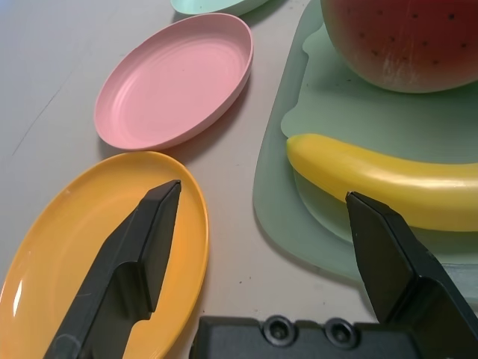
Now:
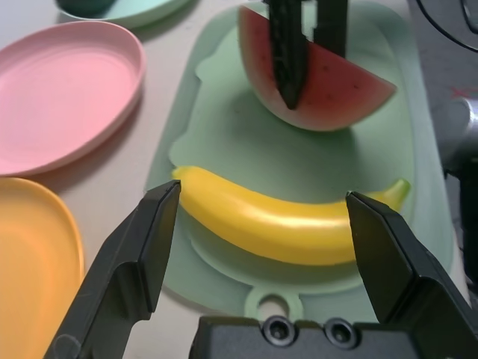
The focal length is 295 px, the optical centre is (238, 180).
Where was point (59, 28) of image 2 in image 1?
[178, 25]
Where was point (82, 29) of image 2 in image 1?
[196, 23]
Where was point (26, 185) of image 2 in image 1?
[158, 157]
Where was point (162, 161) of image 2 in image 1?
[275, 132]
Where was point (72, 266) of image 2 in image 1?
[198, 225]
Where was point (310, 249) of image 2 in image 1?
[447, 209]
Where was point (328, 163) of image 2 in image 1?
[462, 126]
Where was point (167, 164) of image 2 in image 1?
[280, 134]
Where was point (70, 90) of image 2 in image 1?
[188, 77]
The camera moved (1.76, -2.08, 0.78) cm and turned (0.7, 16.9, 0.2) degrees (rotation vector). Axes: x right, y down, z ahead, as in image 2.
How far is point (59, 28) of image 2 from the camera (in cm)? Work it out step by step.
Same point in image 1: (178, 25)
Lens distortion: small
Corrected for the turn = (178, 25) rotated by (-0.7, -16.9, -0.2) degrees = (79, 13)
Shift in x = 79 - 59 = 20 px
Pixels from centre = 79 - 238 = -159 px
Depth = (focal length * move right - pixels from centre * move ahead) / shift = (295 * 1.76 - (-159) * 0.78) / 20 = (519.2 - (-124.02)) / 20 = 643.22 / 20 = 32.2 cm
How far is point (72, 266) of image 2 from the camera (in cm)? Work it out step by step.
Same point in image 1: (198, 225)
Lens distortion: small
Corrected for the turn = (198, 225) rotated by (-0.7, -16.9, -0.2) degrees = (103, 233)
Shift in y = 233 - 266 = -33 px
Pixels from centre = 233 - 180 = 53 px
Depth = (focal length * move down - pixels from centre * move ahead) / shift = (295 * (-2.08) - 53 * 0.78) / (-33) = (-613.6 - 41.34) / (-33) = -654.94 / (-33) = 19.8 cm
